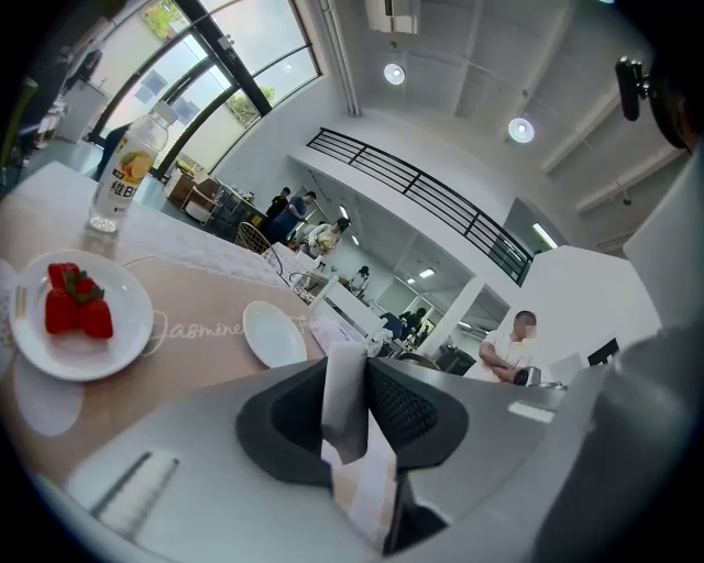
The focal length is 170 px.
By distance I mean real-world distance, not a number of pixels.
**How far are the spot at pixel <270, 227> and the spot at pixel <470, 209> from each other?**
404.0 centimetres.

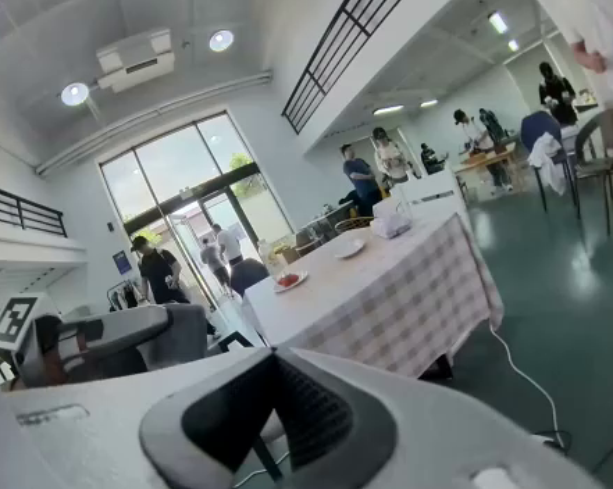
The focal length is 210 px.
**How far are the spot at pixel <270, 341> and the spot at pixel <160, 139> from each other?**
552.1 centimetres.

